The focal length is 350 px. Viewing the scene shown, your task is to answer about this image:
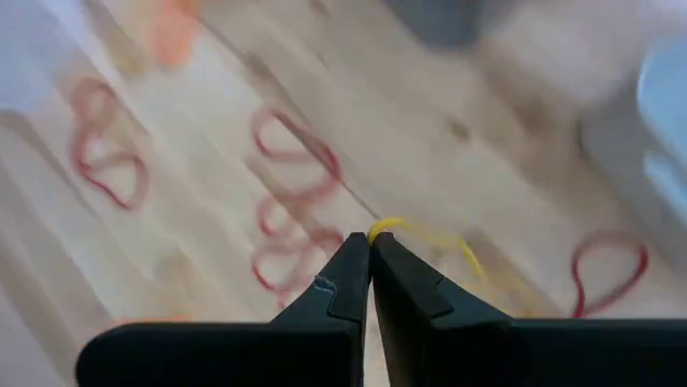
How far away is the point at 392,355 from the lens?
83 mm

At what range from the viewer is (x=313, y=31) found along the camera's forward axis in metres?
0.268

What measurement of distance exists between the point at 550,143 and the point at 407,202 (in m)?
0.098

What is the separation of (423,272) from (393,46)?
0.213 meters

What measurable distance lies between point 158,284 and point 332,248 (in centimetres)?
15.3

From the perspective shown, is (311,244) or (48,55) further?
(48,55)

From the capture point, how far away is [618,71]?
216 millimetres

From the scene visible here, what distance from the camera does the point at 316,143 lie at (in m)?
0.262

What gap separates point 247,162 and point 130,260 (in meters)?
0.135

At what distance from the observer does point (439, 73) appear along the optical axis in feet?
0.797

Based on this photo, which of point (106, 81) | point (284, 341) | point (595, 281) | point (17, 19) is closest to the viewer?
point (284, 341)

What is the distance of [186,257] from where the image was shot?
0.926 ft

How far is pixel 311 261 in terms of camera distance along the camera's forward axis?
257mm

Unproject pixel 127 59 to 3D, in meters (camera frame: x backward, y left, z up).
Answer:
(-0.310, 0.192, 0.117)

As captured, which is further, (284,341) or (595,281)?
(595,281)

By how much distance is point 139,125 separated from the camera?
0.302m

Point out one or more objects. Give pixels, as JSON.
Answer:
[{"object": "yellow rubber band", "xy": [430, 239]}]

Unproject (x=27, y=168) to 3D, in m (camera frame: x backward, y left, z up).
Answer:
(-0.331, 0.301, 0.021)
